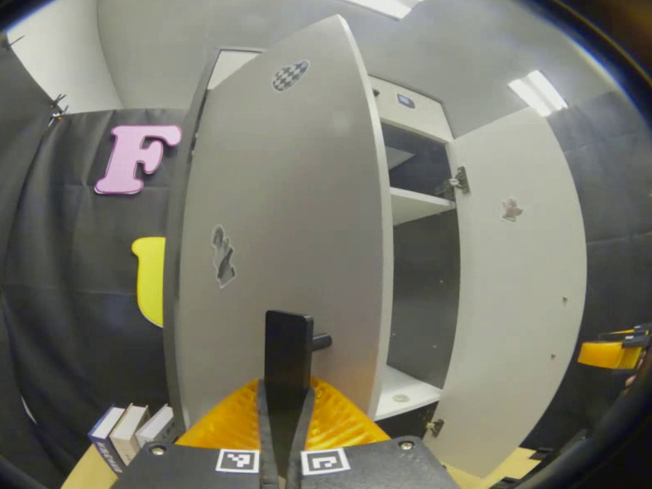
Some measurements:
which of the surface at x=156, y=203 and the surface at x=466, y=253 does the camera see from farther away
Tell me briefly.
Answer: The surface at x=156, y=203 is deeper.
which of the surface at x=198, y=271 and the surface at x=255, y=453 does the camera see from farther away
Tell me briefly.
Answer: The surface at x=198, y=271 is deeper.
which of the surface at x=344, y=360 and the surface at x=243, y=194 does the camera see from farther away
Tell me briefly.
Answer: The surface at x=243, y=194 is deeper.
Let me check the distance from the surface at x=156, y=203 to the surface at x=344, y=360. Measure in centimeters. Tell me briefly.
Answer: I'd say 74.2 cm.
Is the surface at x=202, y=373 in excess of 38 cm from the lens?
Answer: no
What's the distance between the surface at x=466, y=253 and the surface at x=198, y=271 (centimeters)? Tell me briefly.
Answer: About 37.7 cm.
